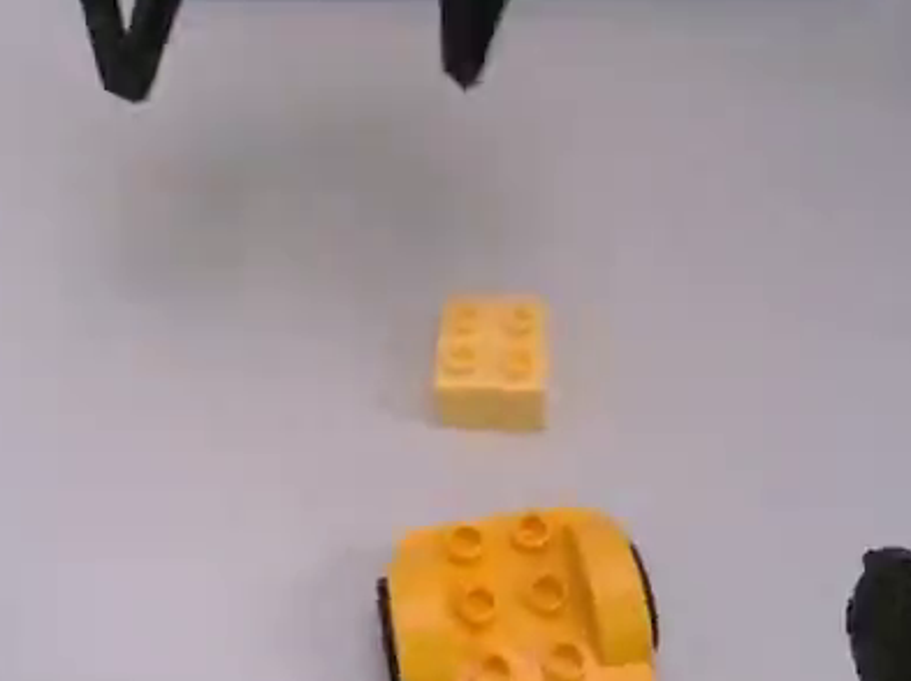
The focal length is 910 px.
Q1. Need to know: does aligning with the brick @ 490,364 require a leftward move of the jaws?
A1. no

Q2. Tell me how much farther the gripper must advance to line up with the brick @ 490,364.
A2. ~6.0 inches

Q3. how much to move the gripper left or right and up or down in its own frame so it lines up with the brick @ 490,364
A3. right: 0.9 inches, then down: 2.5 inches

